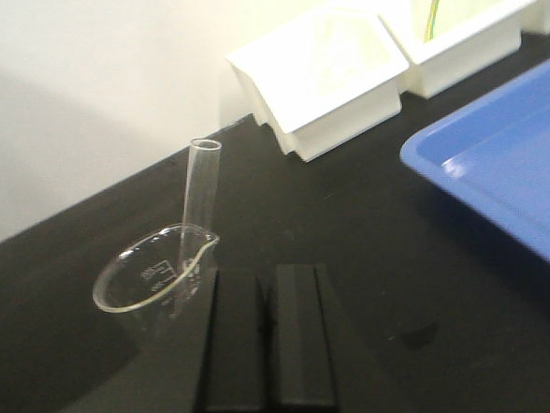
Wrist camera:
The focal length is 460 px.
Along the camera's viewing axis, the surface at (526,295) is 28.7cm out.
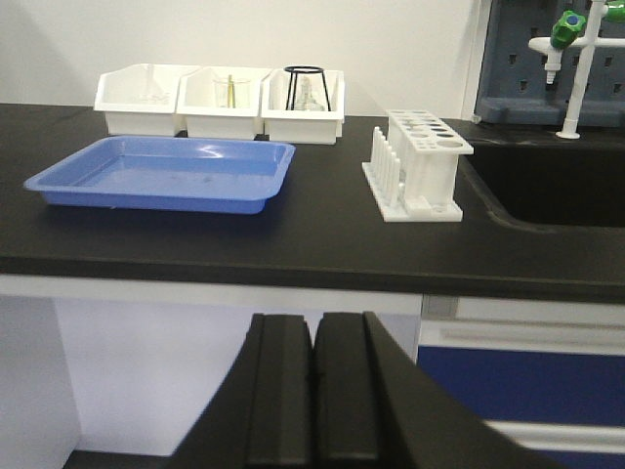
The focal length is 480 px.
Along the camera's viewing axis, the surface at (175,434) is 114.7cm out.
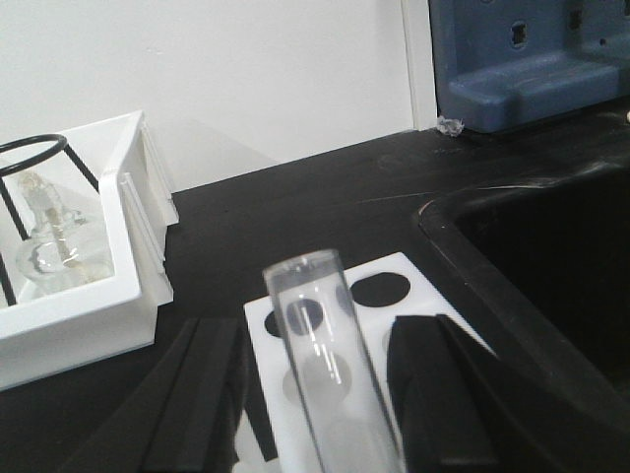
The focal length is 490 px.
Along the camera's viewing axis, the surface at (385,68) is 57.0cm out.
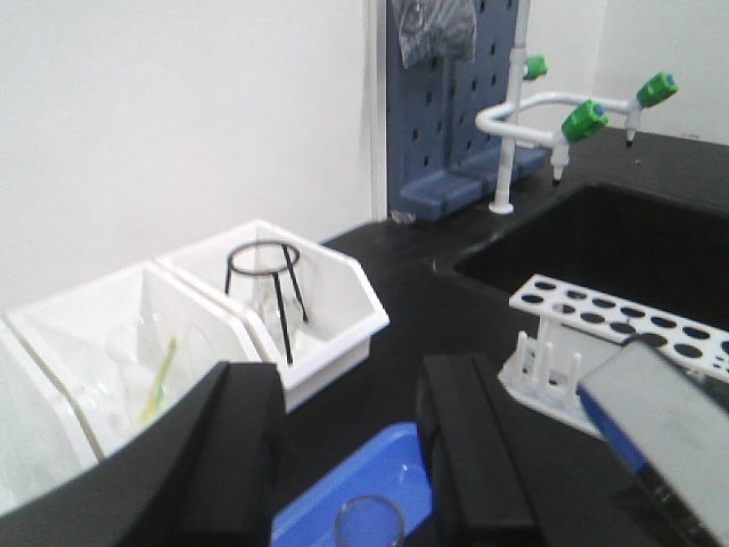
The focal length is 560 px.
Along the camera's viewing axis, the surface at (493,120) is 89.5cm out.
